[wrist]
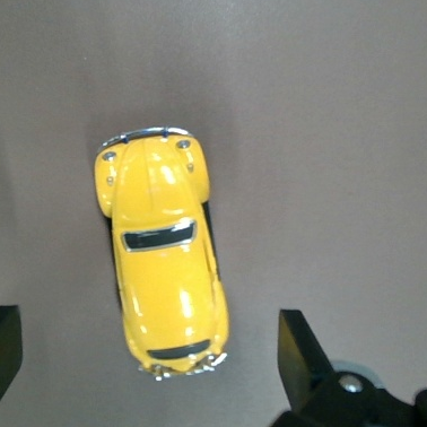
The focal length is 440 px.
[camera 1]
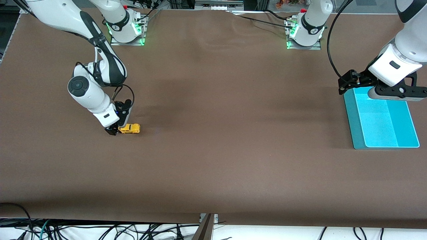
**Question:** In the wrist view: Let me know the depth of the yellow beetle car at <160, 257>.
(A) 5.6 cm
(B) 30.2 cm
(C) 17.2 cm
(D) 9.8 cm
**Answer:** C

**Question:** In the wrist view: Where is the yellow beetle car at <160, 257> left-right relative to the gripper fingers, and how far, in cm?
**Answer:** Right 0.2 cm

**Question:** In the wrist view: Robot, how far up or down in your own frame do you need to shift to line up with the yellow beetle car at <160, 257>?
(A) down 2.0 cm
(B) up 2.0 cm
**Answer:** B

